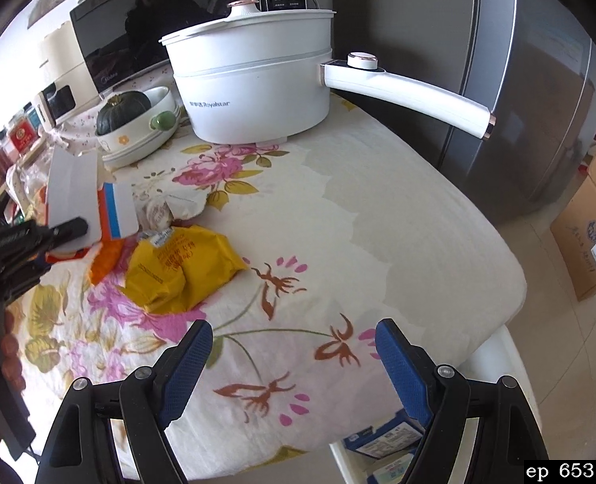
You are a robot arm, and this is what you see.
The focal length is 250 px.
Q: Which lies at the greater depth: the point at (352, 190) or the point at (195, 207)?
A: the point at (352, 190)
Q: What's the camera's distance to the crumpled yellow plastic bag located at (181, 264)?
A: around 18.6 cm
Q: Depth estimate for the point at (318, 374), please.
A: around 14.8 cm
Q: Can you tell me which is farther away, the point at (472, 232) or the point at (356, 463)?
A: the point at (356, 463)
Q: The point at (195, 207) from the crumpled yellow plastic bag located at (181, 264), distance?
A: around 5.7 cm
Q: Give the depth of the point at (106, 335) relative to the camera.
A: around 16.8 cm
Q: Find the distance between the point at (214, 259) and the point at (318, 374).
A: around 11.7 cm
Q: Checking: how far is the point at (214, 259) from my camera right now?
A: around 18.9 cm
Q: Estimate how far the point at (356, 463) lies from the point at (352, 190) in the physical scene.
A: around 38.7 cm
